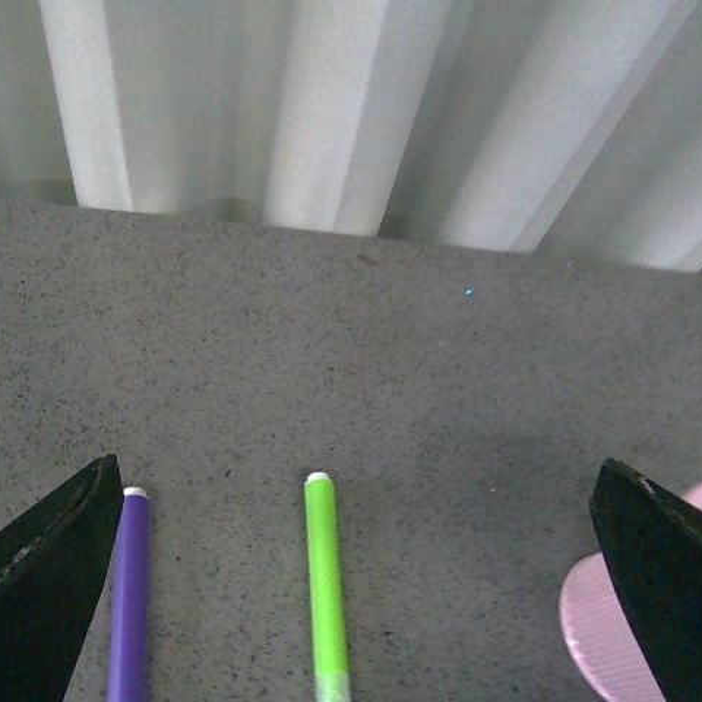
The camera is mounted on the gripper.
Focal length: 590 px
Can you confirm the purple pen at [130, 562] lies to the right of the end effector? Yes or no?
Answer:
No.
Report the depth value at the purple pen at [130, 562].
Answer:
Approx. 10.8 inches.
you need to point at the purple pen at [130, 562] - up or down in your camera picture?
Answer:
Down.
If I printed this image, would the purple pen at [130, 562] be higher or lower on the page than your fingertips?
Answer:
Lower.
